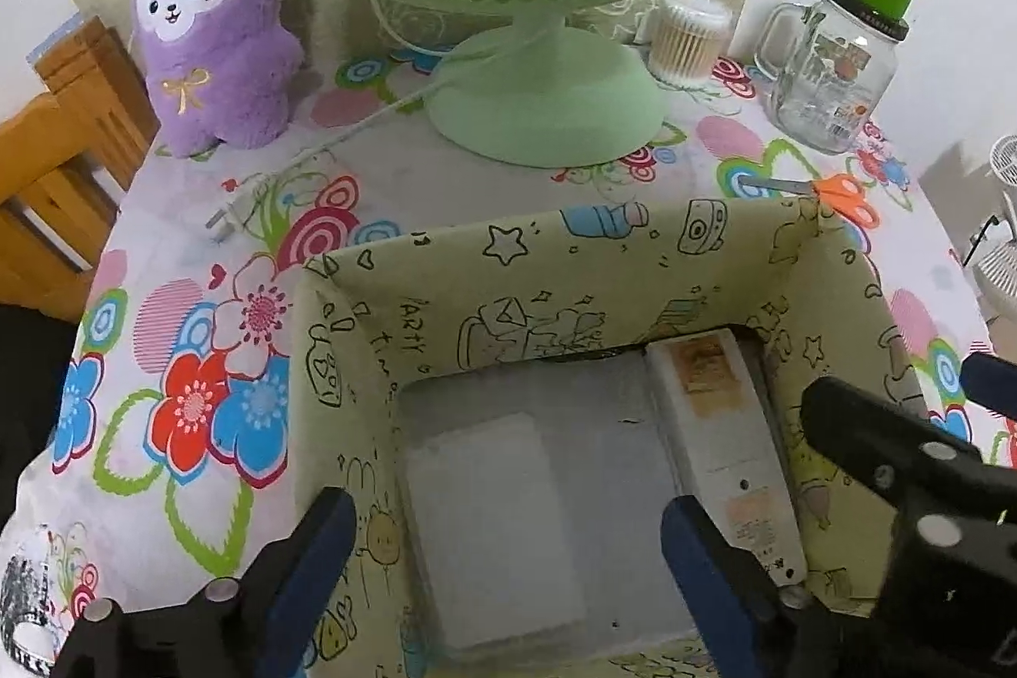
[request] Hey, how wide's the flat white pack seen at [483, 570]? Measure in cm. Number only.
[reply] 5.4
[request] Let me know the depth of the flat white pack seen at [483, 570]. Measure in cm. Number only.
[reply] 15.4
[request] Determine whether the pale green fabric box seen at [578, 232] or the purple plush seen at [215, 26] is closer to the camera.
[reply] pale green fabric box
